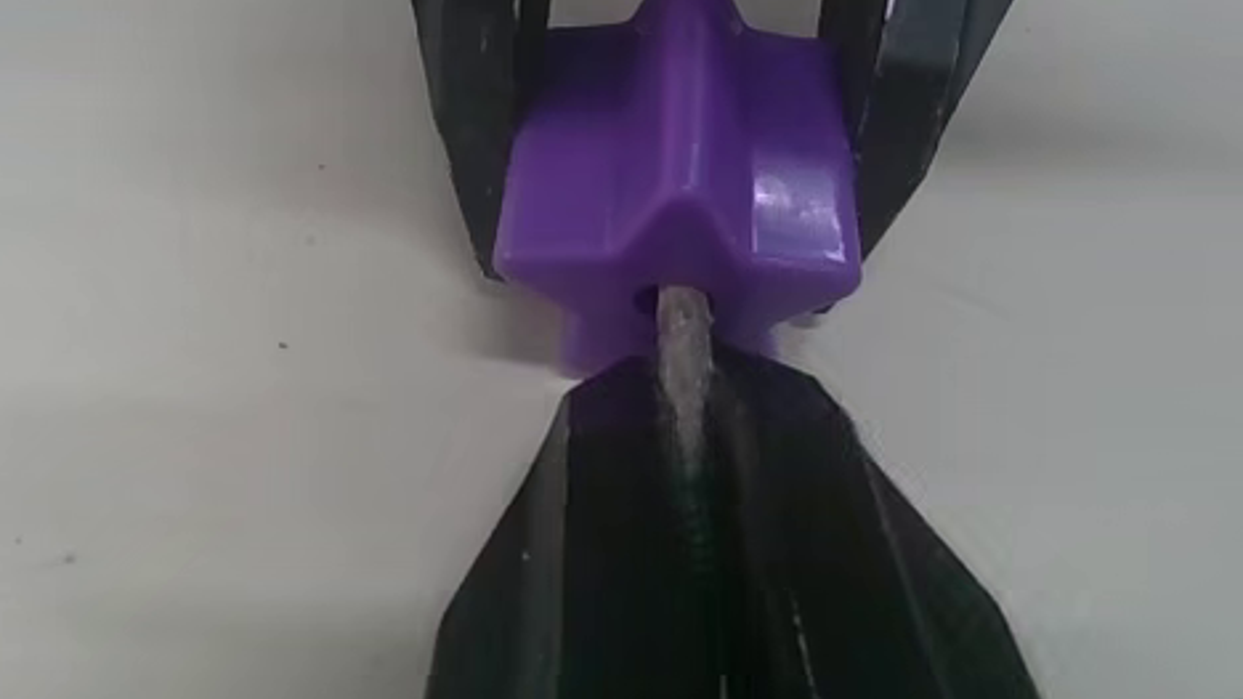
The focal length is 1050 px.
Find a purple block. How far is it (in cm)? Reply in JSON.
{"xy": [678, 158], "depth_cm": 8.5}
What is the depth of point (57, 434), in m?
0.099
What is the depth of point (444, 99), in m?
0.096
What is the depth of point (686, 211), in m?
0.084
